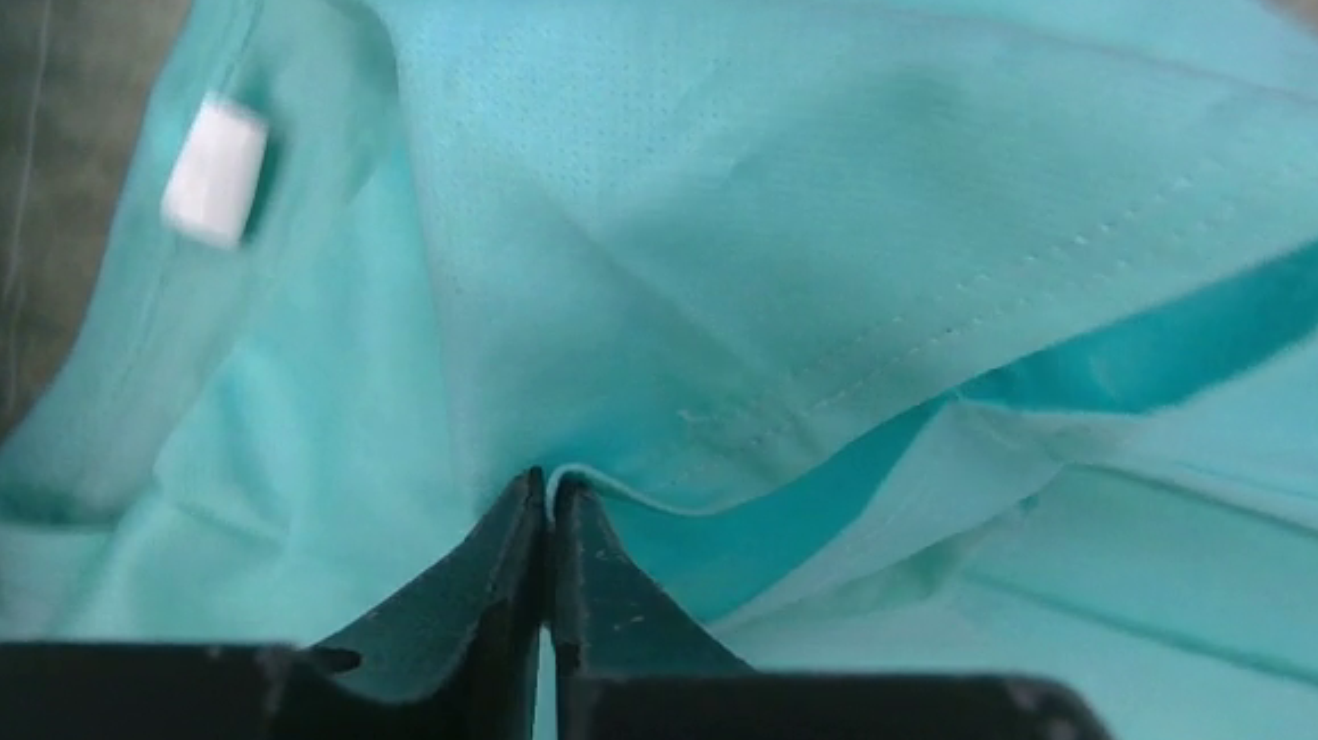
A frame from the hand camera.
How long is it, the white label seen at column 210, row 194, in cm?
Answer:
The maximum extent of the white label seen at column 210, row 194 is roughly 2.7 cm.
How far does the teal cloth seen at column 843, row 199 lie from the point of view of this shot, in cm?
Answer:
The teal cloth seen at column 843, row 199 has a depth from the camera of 17.2 cm.
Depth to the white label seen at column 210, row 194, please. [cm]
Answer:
The camera's distance to the white label seen at column 210, row 194 comes out to 17.9 cm.
